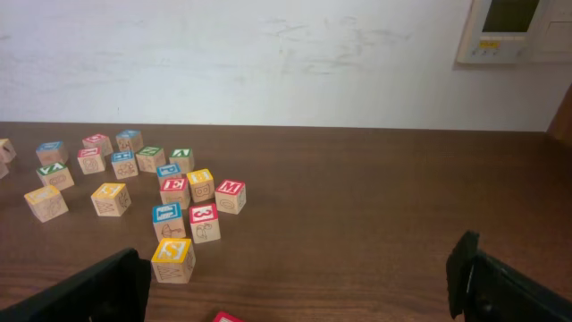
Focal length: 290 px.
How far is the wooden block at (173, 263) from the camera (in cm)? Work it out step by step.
Physical span ≈ 4.3 cm
Endpoints: (173, 238), (173, 283)
Apparent span = 283 − 238 = 45 px
Depth = focal length × physical span / apparent span = 290 × 4.3 / 45 = 27.7 cm
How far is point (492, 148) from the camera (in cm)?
56.3
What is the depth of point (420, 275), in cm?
29.9
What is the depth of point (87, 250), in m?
0.32
